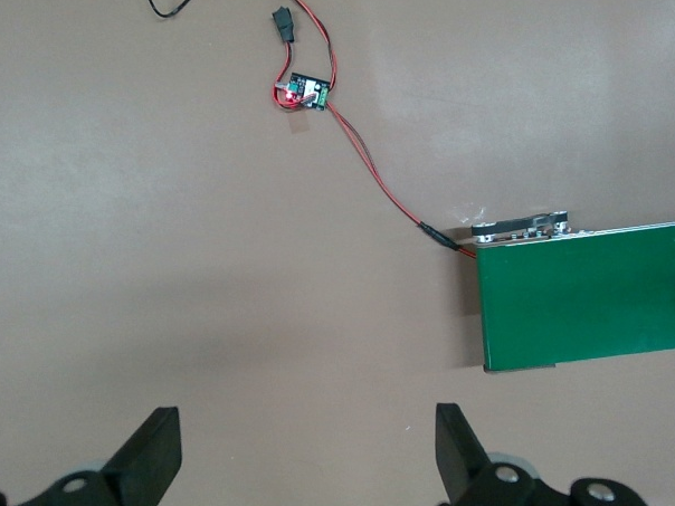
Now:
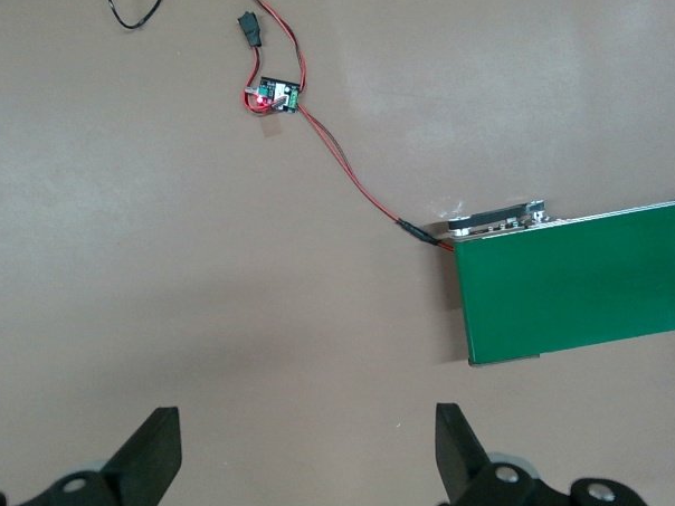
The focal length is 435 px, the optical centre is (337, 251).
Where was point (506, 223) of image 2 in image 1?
[529, 232]
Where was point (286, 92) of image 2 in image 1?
[316, 89]
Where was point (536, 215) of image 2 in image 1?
[558, 225]
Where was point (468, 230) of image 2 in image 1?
[492, 237]
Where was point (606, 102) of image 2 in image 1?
[633, 116]
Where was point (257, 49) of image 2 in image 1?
[289, 45]
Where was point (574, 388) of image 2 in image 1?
[586, 400]
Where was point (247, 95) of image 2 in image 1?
[277, 90]
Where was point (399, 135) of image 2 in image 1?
[426, 139]
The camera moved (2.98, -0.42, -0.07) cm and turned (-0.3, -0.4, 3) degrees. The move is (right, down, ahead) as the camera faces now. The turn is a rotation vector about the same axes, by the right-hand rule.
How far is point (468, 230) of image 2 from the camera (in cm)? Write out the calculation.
Match in image 1: (492, 237)
Lens distortion: small
Without the rotation = (492, 237) rotated by (0.3, 0.4, -3) degrees = (494, 226)
Shift in x = 494 − 468 = 26 px
Pixels from centre = 494 − 337 = 157 px
Depth = (focal length × move right − pixels from centre × move ahead) / shift = (435 × 2.98 − 157 × (-0.07)) / 26 = (1296.3 − (-10.99)) / 26 = 1307.29 / 26 = 50.3 cm
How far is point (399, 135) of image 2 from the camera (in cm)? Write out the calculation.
Match in image 1: (426, 139)
Lens distortion: small
Without the rotation = (426, 139) rotated by (0.3, 0.4, -3) degrees = (423, 132)
Shift in x = 423 − 399 = 24 px
Pixels from centre = 423 − 337 = 86 px
Depth = (focal length × move right − pixels from centre × move ahead) / shift = (435 × 2.98 − 86 × (-0.07)) / 24 = (1296.3 − (-6.02)) / 24 = 1302.32 / 24 = 54.3 cm
